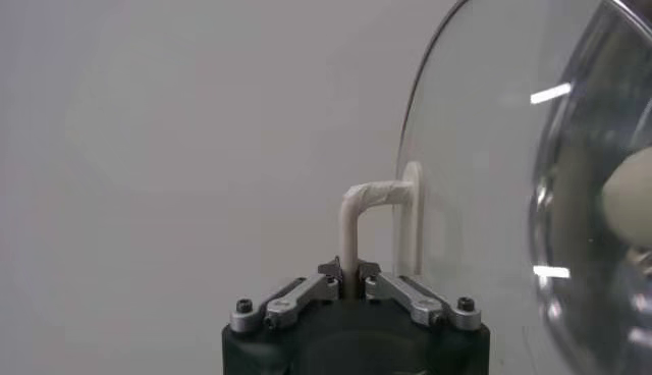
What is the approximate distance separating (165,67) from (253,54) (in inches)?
6.20

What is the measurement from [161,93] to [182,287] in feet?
1.104

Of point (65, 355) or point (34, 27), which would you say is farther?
point (34, 27)

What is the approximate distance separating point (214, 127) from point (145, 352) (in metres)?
0.373

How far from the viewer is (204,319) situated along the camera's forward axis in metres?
0.521

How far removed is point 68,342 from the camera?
20.38 inches

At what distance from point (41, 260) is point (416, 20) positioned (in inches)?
29.94

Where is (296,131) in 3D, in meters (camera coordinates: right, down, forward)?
(-0.050, -0.105, 0.580)

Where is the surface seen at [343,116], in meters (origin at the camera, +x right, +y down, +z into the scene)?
(0.031, -0.133, 0.587)

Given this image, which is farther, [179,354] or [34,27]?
[34,27]

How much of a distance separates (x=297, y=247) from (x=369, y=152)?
19.9cm

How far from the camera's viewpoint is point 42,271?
1.754 ft

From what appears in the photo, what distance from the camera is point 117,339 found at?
1.697 ft

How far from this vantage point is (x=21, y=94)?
23.26 inches

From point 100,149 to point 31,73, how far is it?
7.86 inches

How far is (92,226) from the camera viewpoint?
1.793ft

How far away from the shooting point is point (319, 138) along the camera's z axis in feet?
1.901

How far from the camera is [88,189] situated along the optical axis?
0.557m

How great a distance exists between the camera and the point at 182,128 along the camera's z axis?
22.73 inches

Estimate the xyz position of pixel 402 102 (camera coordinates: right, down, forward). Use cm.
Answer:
(13.5, -15.9, 58.9)
